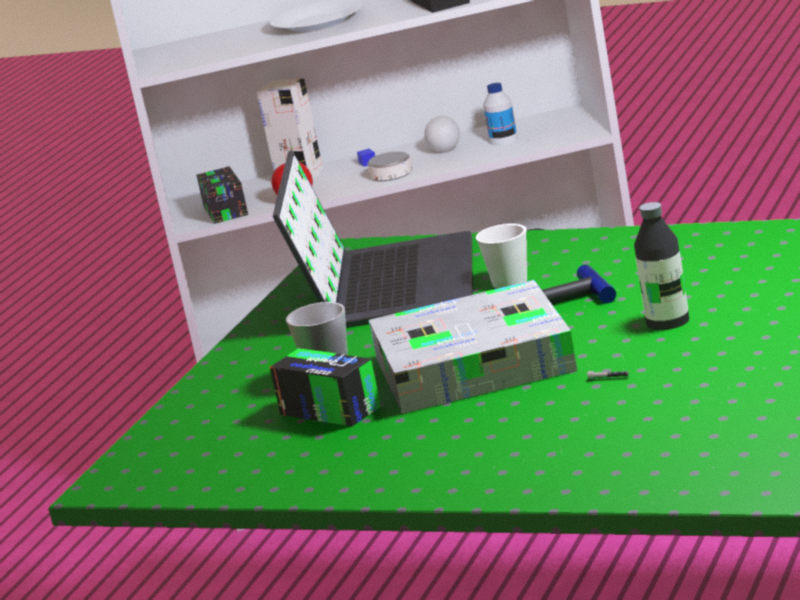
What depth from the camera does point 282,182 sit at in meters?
3.425

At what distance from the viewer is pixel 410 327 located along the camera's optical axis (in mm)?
3133

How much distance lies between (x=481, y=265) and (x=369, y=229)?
1.105 metres

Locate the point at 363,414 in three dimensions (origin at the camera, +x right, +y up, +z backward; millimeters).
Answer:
(-50, -157, -3019)

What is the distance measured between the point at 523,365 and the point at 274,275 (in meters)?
1.620

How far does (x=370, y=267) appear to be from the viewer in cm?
354.3

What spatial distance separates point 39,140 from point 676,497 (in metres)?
5.255

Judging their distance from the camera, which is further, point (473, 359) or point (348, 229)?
point (348, 229)

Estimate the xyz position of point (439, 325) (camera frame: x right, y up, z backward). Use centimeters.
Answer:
(5.6, -3.6, -312.0)

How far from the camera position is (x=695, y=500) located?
261.8cm

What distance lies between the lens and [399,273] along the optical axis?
3.489m

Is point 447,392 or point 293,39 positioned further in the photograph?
point 293,39

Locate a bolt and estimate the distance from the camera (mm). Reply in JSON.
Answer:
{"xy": [594, 375], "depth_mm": 2993}

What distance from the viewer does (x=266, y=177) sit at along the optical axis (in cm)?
449.0

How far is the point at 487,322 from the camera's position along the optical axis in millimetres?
3097

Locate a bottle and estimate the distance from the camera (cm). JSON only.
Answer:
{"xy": [660, 271], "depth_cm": 307.9}

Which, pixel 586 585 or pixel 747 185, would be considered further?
pixel 747 185

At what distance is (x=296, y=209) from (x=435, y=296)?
0.259 metres

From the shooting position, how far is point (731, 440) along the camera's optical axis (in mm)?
2749
